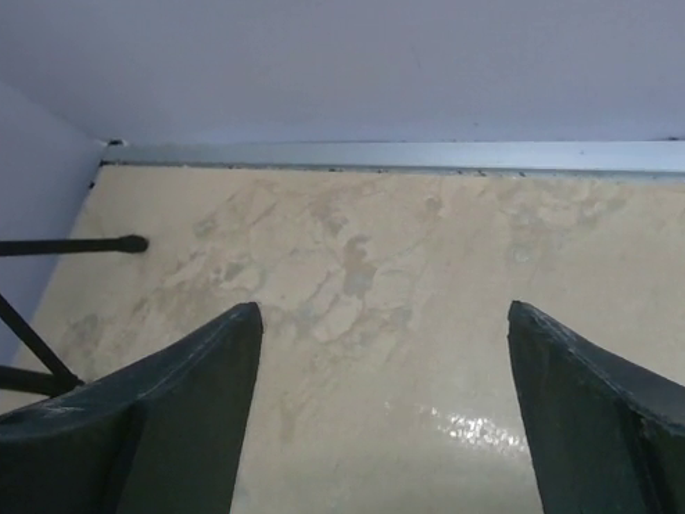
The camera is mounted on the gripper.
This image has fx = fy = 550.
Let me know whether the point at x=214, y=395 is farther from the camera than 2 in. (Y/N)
Y
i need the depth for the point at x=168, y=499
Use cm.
9.1 cm
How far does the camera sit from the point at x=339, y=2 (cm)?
28.9 cm
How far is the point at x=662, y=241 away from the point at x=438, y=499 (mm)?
190 mm
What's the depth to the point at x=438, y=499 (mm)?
303 mm
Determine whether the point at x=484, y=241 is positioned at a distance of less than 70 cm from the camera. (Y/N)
Y
